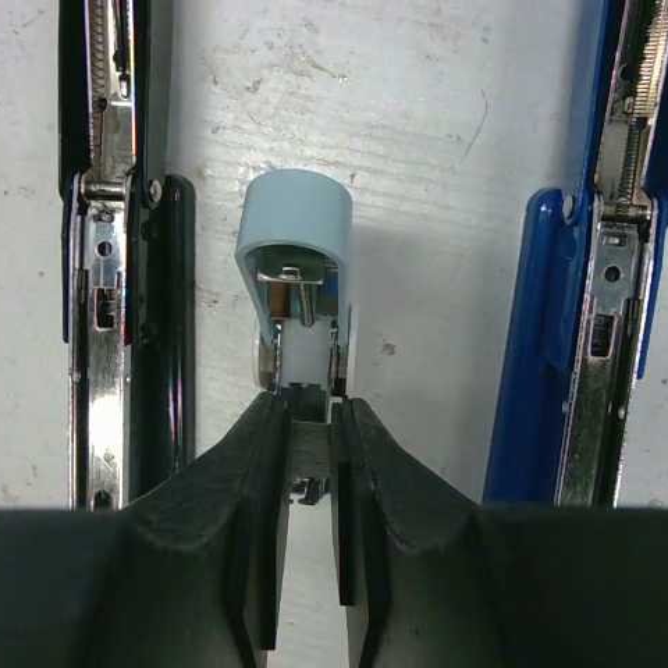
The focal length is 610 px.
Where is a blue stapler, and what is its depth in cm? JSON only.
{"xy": [599, 219], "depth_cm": 14.6}
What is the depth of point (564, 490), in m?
0.15
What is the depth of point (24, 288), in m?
0.19
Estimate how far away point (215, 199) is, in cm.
18.0
